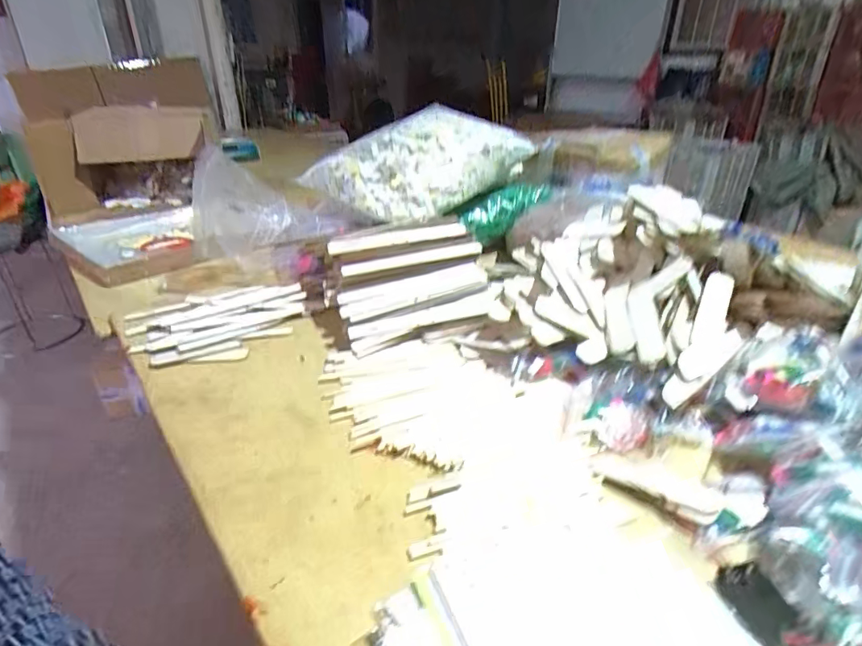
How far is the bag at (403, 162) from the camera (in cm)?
91.2
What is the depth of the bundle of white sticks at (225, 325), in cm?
67.9
